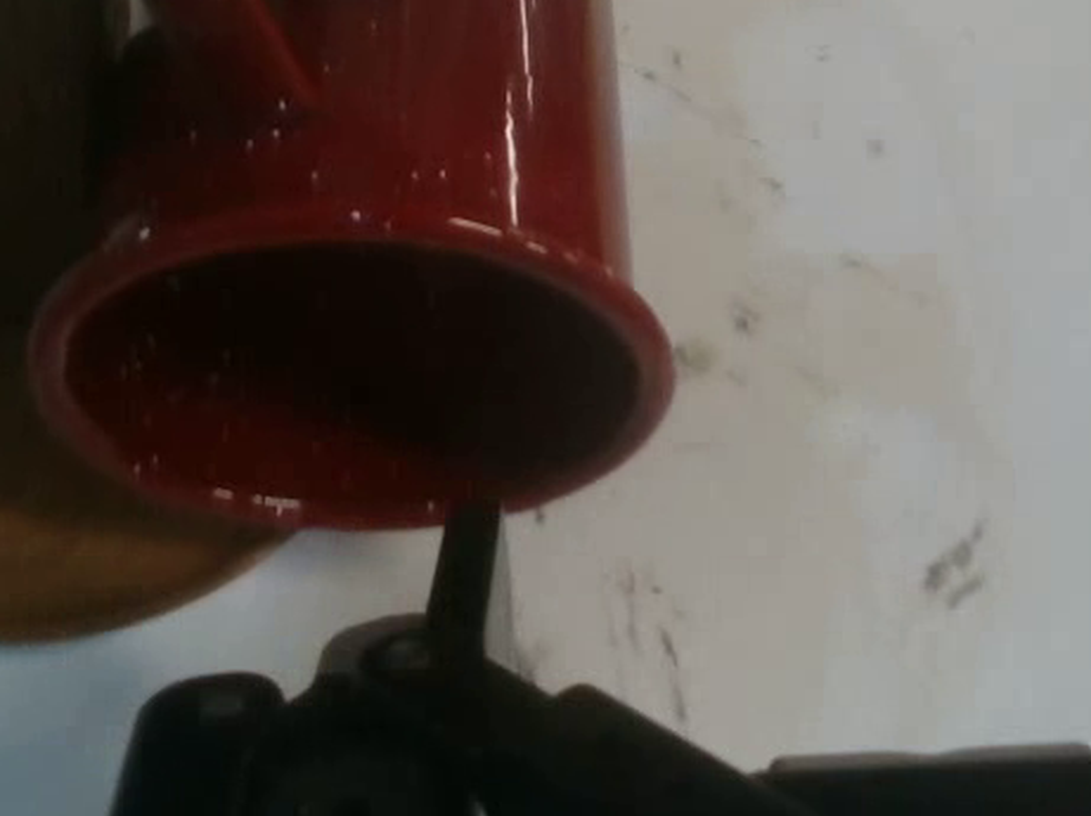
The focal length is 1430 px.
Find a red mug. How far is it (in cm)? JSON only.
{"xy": [351, 308], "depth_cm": 27.5}
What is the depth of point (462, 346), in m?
0.270
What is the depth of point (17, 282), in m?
0.260
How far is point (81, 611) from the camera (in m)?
0.267
